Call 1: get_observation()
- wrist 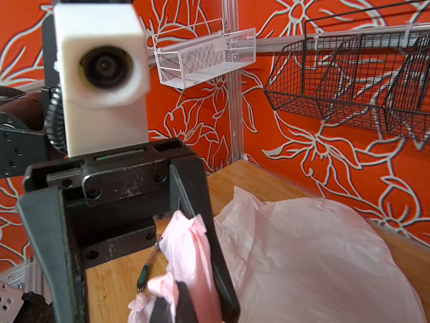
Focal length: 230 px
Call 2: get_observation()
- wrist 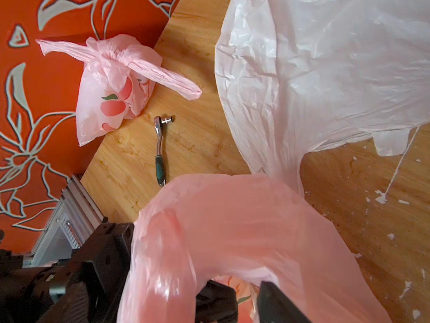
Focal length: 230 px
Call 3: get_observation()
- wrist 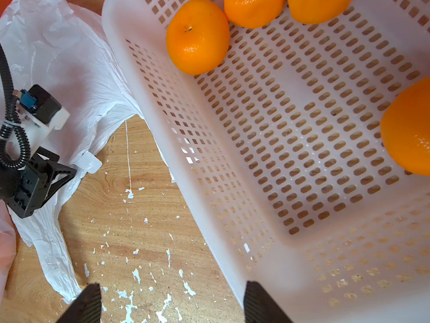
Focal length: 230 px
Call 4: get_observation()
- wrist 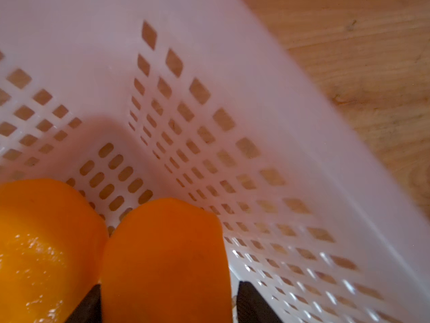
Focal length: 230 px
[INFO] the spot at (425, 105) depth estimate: 20.1 cm
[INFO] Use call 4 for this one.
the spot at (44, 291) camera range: 8.0 cm
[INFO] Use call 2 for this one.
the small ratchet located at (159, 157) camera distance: 48.8 cm
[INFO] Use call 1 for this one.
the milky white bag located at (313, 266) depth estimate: 51.4 cm
